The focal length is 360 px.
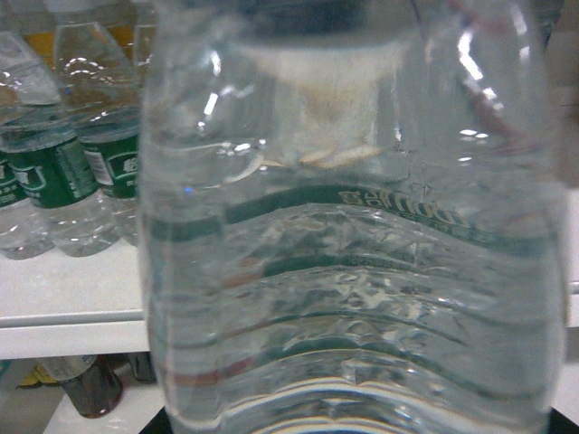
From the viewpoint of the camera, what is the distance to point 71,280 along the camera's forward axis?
0.336 meters

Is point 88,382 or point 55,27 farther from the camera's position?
point 88,382

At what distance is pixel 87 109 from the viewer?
0.947 feet

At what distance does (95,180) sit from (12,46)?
0.391 ft

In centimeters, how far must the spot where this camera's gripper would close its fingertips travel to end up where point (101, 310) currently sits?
26.7

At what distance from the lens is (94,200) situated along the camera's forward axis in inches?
13.55

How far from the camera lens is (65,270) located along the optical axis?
1.141 ft

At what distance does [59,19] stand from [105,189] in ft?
0.449

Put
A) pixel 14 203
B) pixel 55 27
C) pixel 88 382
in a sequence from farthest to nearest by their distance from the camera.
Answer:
pixel 88 382
pixel 14 203
pixel 55 27

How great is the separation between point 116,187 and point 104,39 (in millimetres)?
120

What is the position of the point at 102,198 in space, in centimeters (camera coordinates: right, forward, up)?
(-18.8, 34.9, 2.7)

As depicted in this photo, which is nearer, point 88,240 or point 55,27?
point 55,27

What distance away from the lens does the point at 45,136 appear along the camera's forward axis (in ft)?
0.971

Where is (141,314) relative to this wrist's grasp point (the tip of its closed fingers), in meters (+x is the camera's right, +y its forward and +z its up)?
(-0.136, 0.194, -0.050)

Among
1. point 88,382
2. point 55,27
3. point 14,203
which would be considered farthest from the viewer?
point 88,382

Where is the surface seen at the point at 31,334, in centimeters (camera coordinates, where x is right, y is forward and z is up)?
(-22.1, 29.8, -9.1)

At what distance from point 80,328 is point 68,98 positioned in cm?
18.9

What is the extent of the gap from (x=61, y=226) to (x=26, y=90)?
0.403 feet

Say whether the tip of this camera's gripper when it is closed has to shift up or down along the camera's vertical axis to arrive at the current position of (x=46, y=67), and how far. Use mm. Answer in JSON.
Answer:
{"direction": "up", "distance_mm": 150}

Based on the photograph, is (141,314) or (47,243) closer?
(141,314)

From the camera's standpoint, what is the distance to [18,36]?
271 mm

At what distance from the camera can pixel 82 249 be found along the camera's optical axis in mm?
359

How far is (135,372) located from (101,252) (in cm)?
27.3

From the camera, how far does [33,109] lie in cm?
28.6

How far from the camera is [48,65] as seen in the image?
0.285 m

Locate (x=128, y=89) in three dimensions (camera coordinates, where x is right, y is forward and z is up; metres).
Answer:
(-0.135, 0.288, 0.110)
